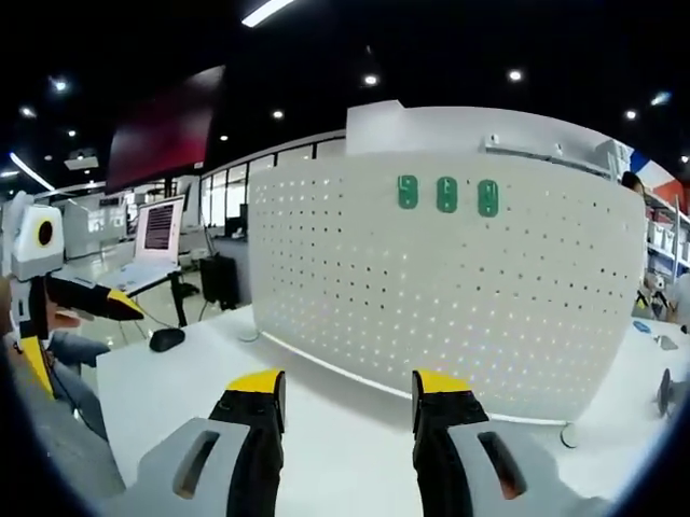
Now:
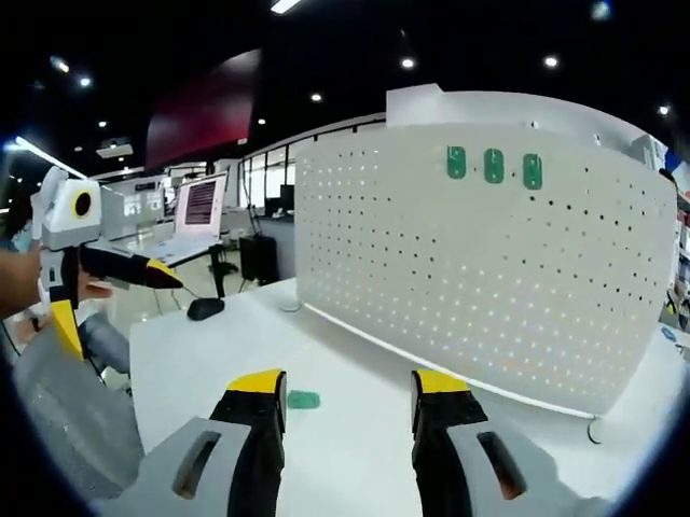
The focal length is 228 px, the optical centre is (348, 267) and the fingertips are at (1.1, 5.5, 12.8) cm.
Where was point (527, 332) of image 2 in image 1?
[486, 355]
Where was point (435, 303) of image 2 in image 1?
[389, 332]
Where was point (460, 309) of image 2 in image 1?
[416, 338]
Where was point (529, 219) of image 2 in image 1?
[485, 246]
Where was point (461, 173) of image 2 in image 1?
[413, 203]
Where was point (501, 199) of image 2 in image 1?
[455, 228]
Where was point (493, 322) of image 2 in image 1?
[449, 349]
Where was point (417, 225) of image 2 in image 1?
[369, 255]
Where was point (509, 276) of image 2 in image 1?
[464, 304]
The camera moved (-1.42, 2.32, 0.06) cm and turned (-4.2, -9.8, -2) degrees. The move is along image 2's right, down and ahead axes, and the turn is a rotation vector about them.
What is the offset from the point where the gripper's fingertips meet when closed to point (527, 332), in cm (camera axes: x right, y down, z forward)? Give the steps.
In image 1: (486, 355)
Lens distortion: too large to triangulate
Estimated depth ≈ 22.3 cm
Right of the camera ≈ 23.6 cm
Down from the camera ≈ 8.6 cm
From the fingertips = (right, down, depth) - fingertips = (23.6, 8.6, 22.3) - (1.1, 5.5, 12.8) = (22.5, 3.1, 9.5) cm
Is that point where the fingertips would close? no
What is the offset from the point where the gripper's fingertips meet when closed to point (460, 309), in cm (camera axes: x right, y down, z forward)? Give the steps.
In image 1: (416, 338)
Lens distortion: small
Corrected for the turn = (416, 338) rotated by (4.2, 9.8, 2) degrees = (457, 327)
Shift in y = 327 - 309 = 18 px
Pixels from centre = 327 - 267 = 60 px
Depth = (focal length * move down - pixels from centre * move ahead) / shift = (228 * 2.32 - 60 * 0.06) / 18 = (528.96 - 3.6) / 18 = 525.36 / 18 = 29.2 cm
Right of the camera ≈ 15.9 cm
Down from the camera ≈ 6.1 cm
From the fingertips = (right, down, depth) - fingertips = (15.9, 6.1, 29.2) - (1.1, 5.5, 12.8) = (14.8, 0.6, 16.4) cm
Is that point where the fingertips would close? no
